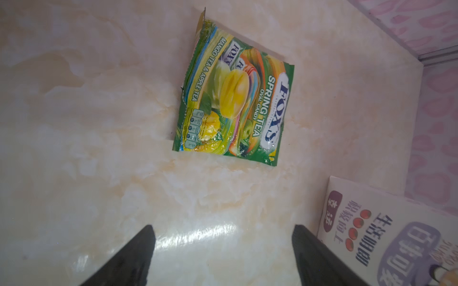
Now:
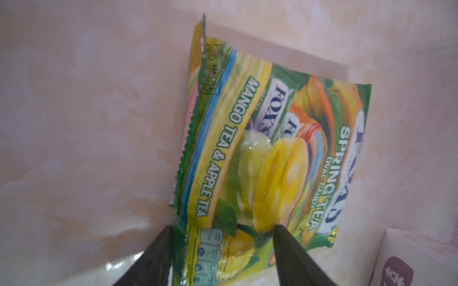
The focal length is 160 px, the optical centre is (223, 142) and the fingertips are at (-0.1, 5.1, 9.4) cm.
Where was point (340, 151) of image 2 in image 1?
[269, 89]
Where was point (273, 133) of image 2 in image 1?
[231, 65]
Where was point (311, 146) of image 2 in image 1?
[251, 78]
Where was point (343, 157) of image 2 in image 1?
[271, 94]
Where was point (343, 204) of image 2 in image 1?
[276, 129]
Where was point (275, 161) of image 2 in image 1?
[232, 79]
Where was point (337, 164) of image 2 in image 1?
[268, 96]
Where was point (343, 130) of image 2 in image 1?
[270, 77]
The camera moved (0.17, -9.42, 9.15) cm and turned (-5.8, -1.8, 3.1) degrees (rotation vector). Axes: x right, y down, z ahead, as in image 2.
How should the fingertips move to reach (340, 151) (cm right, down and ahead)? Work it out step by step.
Match in image 1: (269, 89)
Lens distortion: small, but non-square pixels can throw off triangulation
Depth by eye ~ 9.9 cm
Right of the camera = (x - centre x) * depth / focal length = (340 - 223) * 9.9 / 160 = 7.2 cm
Down from the camera = (y - centre y) * depth / focal length = (151 - 142) * 9.9 / 160 = 0.6 cm
From the fingertips = (right, down, depth) - fingertips = (7.2, 0.6, 9.9) - (-0.1, 5.1, 9.4) = (7.3, -4.5, 0.5) cm
Between the fingers? no
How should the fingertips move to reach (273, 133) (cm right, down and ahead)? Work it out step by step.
Match in image 1: (231, 65)
Lens distortion: small, but non-square pixels can throw off triangulation
Depth by eye ~ 7.6 cm
Right of the camera = (x - centre x) * depth / focal length = (273 - 223) * 7.6 / 160 = 2.4 cm
Down from the camera = (y - centre y) * depth / focal length = (133 - 142) * 7.6 / 160 = -0.4 cm
From the fingertips = (right, down, depth) - fingertips = (2.4, -0.4, 7.6) - (-0.1, 5.1, 9.4) = (2.5, -5.5, -1.8) cm
Between the fingers? no
